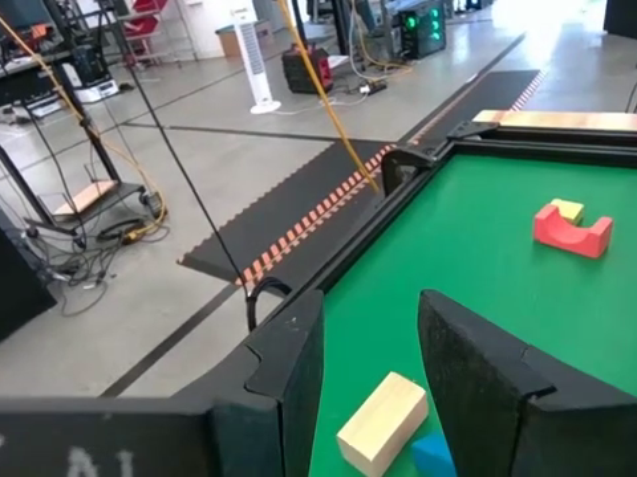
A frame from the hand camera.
Question: Is the tan block near column 381, row 422 farther from the camera than the red arch block near column 571, row 232, or is it the other way around?
A. the red arch block
B. the tan block
Answer: A

Question: Is it the case that point column 55, row 111 lies farther from the camera than point column 357, row 127?
A. No
B. Yes
Answer: B

Question: What depth does the camera see point column 579, row 57 at?
A. 482 centimetres
B. 1098 centimetres
C. 319 centimetres
D. 727 centimetres
Answer: C

Question: What depth does the camera see point column 126, row 186 at?
A. 141 centimetres
B. 278 centimetres
C. 549 centimetres
Answer: B

Question: Identify the one closer to the camera: point column 481, row 399 or point column 114, row 349.
A. point column 114, row 349
B. point column 481, row 399
Answer: B

Question: Tell me the distance from the viewpoint to point column 329, row 390.
A. 61 centimetres
B. 34 centimetres
C. 19 centimetres
Answer: B

Question: distance the tan block near column 381, row 422 and the red arch block near column 571, row 232
A. 27 centimetres
B. 54 centimetres
C. 109 centimetres
Answer: A

